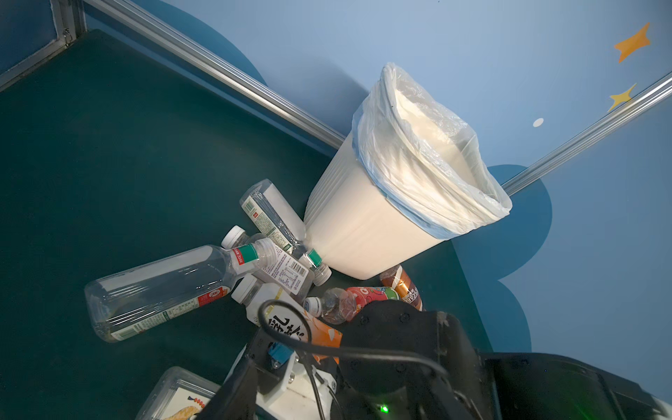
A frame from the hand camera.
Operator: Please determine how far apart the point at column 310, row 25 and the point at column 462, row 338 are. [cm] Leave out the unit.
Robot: 56.9
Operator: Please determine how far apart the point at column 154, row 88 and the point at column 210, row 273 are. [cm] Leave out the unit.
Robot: 41.4
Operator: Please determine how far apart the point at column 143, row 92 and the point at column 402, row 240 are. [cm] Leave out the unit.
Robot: 54.6
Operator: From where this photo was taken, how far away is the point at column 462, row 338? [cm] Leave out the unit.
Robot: 12.1
